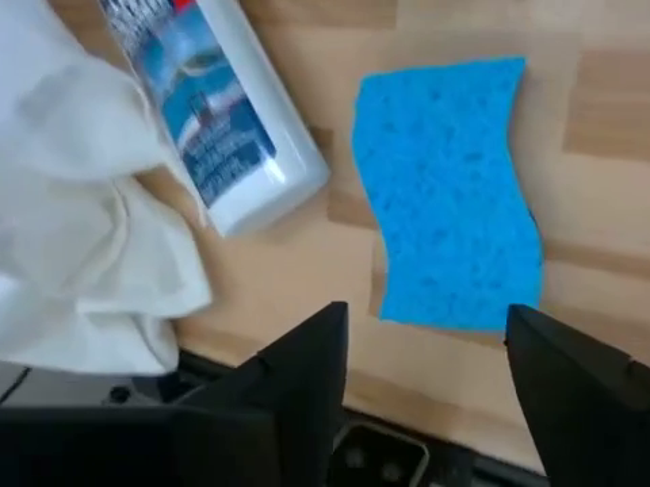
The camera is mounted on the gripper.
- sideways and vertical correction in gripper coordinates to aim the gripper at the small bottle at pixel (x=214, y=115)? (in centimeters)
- It's 8.4cm left and 4.2cm up in the gripper's frame.
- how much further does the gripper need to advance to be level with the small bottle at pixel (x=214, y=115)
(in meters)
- That'd be 0.097m.
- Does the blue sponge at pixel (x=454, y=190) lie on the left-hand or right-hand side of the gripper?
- right
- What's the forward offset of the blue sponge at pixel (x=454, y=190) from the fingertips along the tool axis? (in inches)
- It's 2.9in.
